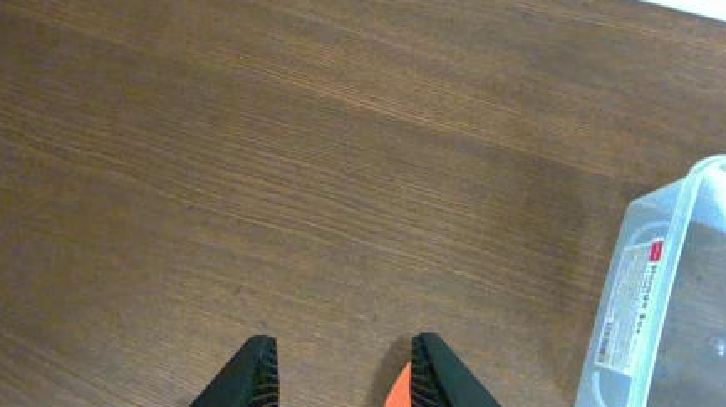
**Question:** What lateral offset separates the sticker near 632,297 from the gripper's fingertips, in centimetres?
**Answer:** 17.5 to the right

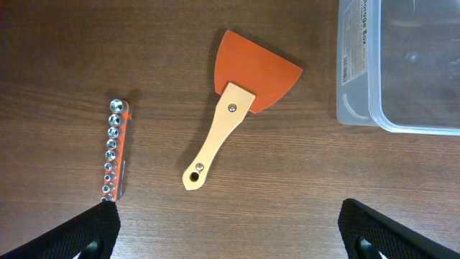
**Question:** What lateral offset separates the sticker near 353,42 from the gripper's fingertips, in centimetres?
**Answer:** 11.6 to the right

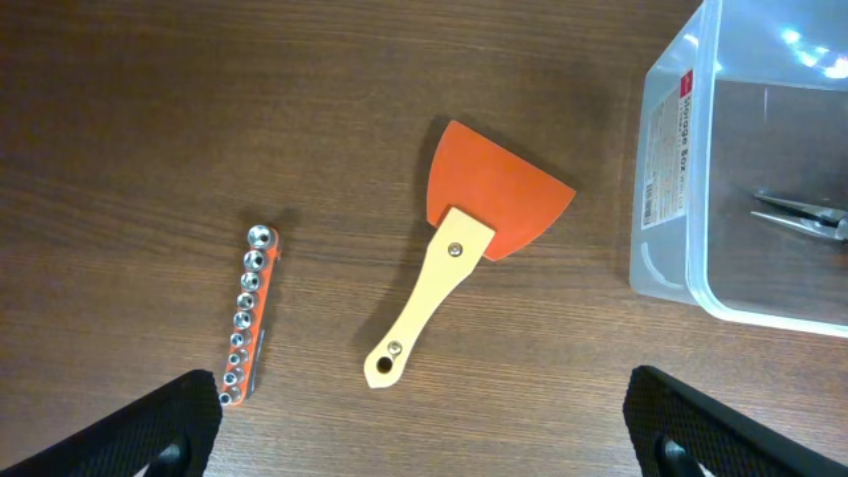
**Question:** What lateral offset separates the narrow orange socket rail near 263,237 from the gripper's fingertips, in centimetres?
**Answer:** 10.8 to the left

